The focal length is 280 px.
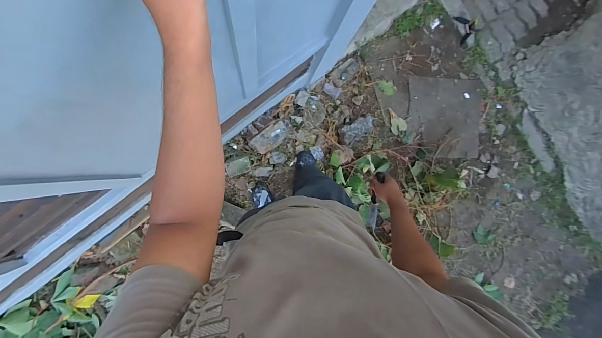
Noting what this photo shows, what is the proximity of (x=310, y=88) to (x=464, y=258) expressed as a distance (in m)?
1.46

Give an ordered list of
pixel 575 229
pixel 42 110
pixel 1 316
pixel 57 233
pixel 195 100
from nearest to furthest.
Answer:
pixel 195 100
pixel 42 110
pixel 57 233
pixel 1 316
pixel 575 229

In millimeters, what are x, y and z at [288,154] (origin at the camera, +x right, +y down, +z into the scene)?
(-69, -80, 1565)

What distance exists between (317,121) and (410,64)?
722 millimetres

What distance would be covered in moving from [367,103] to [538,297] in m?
1.86

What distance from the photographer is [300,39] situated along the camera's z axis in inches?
34.12

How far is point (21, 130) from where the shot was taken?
14.83 inches

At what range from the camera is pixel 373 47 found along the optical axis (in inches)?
64.42

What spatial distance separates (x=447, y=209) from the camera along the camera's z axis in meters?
1.80

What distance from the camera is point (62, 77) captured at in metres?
0.35

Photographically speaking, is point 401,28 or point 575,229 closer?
point 401,28

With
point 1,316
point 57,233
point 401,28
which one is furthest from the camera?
point 401,28

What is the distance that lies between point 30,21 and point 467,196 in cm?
211.2

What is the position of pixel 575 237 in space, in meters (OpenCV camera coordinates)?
(2.046, 0.510, 2.114)

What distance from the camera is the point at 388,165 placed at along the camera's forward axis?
1.64 metres

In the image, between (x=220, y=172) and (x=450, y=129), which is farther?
(x=450, y=129)

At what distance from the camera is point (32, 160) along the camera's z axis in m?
0.44

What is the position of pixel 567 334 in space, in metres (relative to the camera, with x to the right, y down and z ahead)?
(1.852, 1.150, 1.976)

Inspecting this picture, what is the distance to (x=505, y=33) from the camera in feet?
5.89

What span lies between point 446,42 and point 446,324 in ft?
6.34

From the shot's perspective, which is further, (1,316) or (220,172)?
(1,316)

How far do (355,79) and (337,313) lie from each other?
151.1 centimetres

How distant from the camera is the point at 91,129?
1.530 ft
